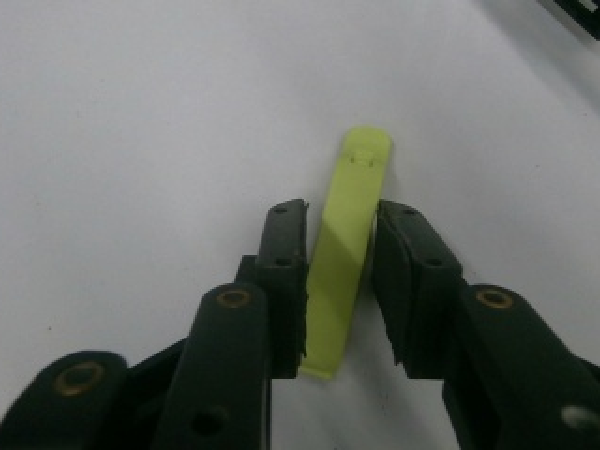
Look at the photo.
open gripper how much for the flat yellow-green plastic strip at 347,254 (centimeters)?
About 1.1 cm across.
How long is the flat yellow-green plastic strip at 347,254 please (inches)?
About 2.6 in.
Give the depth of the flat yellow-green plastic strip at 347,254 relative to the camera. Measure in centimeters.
Estimated at 8.8 cm.
